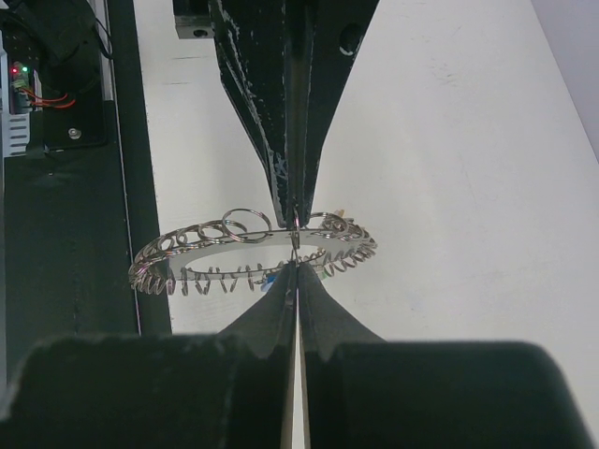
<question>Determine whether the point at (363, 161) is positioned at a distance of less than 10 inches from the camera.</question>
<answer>no</answer>
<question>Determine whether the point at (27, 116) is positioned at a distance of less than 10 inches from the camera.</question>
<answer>no</answer>
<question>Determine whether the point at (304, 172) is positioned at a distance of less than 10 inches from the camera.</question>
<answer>yes</answer>
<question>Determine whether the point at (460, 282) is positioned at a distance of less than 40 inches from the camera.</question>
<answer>yes</answer>
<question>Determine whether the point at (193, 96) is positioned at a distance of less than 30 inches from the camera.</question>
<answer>yes</answer>
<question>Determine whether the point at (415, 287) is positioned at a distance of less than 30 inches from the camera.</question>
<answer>yes</answer>
